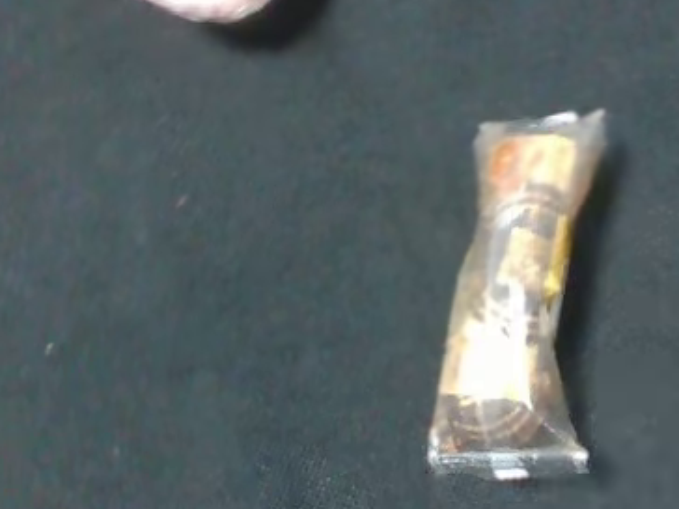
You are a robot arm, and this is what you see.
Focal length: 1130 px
What's the distance to the point at (0,267) from the camera position? Answer in a sentence. Answer: That's 0.438 metres.
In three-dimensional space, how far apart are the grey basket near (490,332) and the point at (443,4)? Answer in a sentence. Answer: I can't spot any grey basket.
How far is the point at (180,308) from where the picture was taken? Answer in a sentence. Answer: It's about 0.426 metres away.
Point to the wrapped snack pack, then give the depth in m. Answer: (517,297), 0.381 metres
